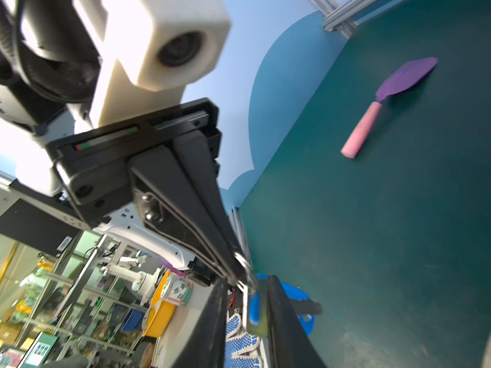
A card covers exactly one half of the image, left or right. Which half must it be if the purple shovel is hidden?

right

From the camera's view, which way should the gripper move to reach the pink handle: left or right?

right

If you crop this photo from the top edge downward, is the purple shovel the last of the two to be cut away, compared with the pink handle?

no

To put the purple shovel at the image centre by turning the camera, should the camera turn right or left?

right

Could the gripper sweep through the whole left half of the photo and hit the pink handle?

no

